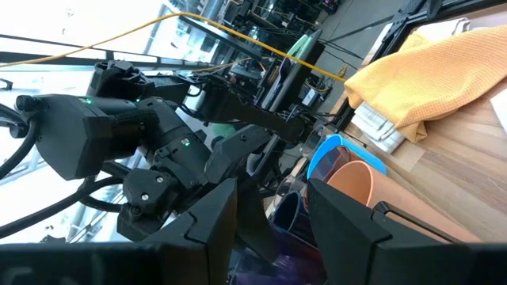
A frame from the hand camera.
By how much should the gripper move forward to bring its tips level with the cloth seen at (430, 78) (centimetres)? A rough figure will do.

About 33 cm, forward only.

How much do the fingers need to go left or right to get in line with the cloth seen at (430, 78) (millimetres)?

Maybe 286 mm to the right.

